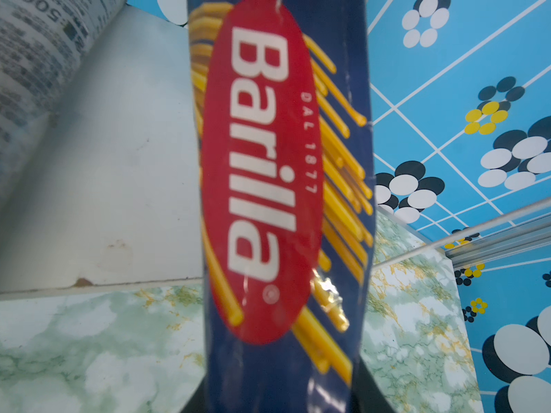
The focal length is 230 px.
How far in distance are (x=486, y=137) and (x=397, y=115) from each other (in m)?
0.147

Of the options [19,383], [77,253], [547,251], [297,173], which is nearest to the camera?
[297,173]

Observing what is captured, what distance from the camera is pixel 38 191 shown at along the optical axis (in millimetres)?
102

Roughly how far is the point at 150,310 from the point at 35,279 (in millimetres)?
168

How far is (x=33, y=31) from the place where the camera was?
0.325 feet

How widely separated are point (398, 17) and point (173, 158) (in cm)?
34.3

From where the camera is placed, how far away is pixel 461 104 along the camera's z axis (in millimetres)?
343

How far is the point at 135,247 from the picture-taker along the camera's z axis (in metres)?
0.110

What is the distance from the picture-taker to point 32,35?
9.8cm

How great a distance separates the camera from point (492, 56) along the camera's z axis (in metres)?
0.294

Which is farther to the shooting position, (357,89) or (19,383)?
(19,383)

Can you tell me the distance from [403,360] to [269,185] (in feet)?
1.364

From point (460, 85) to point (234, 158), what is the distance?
0.418 meters

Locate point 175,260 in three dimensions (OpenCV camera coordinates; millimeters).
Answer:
(-48, 24, 115)

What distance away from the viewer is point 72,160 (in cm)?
11.3

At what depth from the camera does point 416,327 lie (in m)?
0.390

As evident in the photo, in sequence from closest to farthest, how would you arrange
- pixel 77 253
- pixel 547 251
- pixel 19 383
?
pixel 77 253 → pixel 19 383 → pixel 547 251

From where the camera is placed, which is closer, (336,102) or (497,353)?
(336,102)

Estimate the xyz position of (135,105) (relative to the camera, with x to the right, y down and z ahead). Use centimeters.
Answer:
(-8.4, -5.8, 14.1)

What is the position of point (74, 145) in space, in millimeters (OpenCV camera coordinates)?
(-98, -28, 116)

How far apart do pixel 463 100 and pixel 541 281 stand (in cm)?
37.4

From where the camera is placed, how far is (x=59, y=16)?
0.109m
